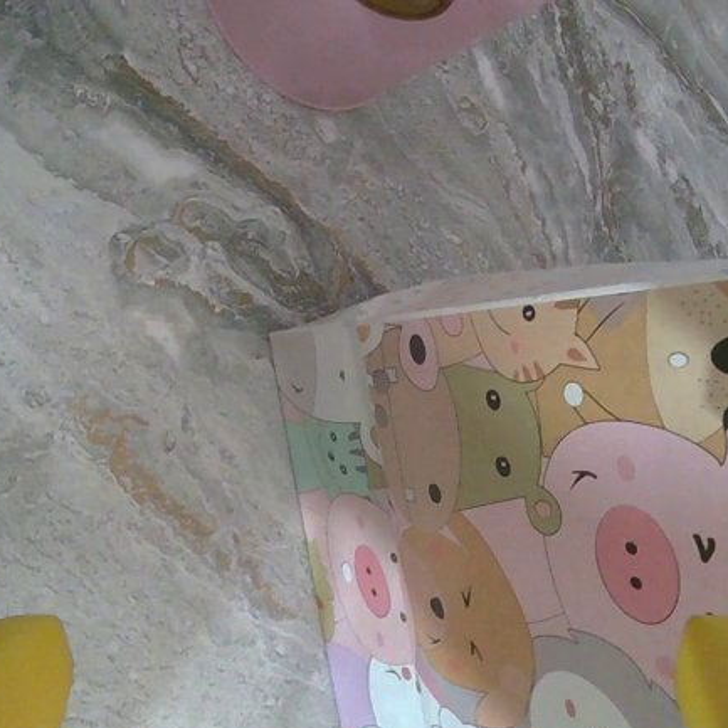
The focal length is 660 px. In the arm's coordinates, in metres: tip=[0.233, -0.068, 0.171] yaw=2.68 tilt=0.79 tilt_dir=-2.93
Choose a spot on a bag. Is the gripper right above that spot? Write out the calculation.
Bag: at (559, 463)
Where the gripper would land: (74, 516)
Gap right in the image: about 0.076 m
Gap up in the image: about 0.022 m
Image right, in the arm's axes = (cos(yaw), sin(yaw)) = (cos(2.68), sin(2.68)) = (-0.895, 0.445)
Image up, in the arm's axes = (-sin(yaw), cos(yaw)) = (-0.445, -0.895)
Move = gap right * image right + gap up * image up = 0.076 * (-0.895, 0.445) + 0.022 * (-0.445, -0.895) = (-0.078, 0.014) m
Target = tip + move = (0.233, -0.068) + (-0.078, 0.014) = (0.155, -0.054) m
Length of the move = sqrt((-0.078)^2 + 0.014^2) = 0.079 m
Lined up (within 0.02 m)? 0.079 >= 0.02, so no
